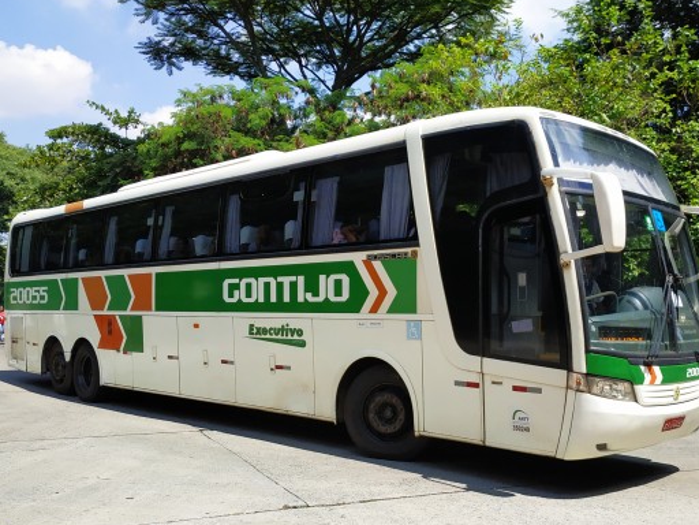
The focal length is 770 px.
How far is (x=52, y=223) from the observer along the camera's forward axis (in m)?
14.6

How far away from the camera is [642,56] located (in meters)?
13.7

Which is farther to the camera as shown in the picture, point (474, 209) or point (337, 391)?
point (337, 391)

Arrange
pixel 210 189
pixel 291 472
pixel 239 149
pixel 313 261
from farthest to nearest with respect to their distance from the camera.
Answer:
pixel 239 149
pixel 210 189
pixel 313 261
pixel 291 472

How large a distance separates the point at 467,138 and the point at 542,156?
36.5 inches

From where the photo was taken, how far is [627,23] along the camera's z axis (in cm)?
1759

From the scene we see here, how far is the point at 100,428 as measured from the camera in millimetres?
10328

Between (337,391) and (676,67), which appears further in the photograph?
(676,67)

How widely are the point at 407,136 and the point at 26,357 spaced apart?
1069 cm

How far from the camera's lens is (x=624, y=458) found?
873 cm

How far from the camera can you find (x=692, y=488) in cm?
718

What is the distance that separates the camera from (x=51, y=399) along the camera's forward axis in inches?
536

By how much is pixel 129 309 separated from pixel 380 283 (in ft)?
18.2

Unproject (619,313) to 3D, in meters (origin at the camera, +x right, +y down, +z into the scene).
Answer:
(2.36, 0.45, 6.68)

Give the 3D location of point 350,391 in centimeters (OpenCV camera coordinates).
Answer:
(1, 144, 859)

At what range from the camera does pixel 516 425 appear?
22.5 feet

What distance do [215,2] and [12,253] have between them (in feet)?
40.6

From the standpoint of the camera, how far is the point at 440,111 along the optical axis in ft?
54.7

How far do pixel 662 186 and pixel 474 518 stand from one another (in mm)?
4168

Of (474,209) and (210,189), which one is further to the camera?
(210,189)

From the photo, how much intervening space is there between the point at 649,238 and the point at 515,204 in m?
1.39

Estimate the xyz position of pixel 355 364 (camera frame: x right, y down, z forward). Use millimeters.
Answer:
(69, 1124, 8536)

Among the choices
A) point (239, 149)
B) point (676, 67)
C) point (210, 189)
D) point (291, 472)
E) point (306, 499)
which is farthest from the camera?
point (239, 149)
